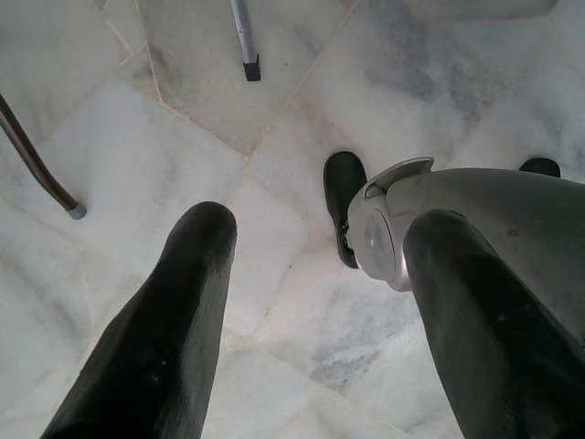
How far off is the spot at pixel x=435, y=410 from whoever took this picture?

Around 667 millimeters

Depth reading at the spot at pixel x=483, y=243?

Around 84 millimeters

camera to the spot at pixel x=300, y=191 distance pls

Around 596 millimeters

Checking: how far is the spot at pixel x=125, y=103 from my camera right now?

Around 583 millimeters

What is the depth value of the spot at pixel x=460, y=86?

Around 562 millimeters

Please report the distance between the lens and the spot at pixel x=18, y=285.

Around 642 millimeters

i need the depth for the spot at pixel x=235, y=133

Around 584 millimeters

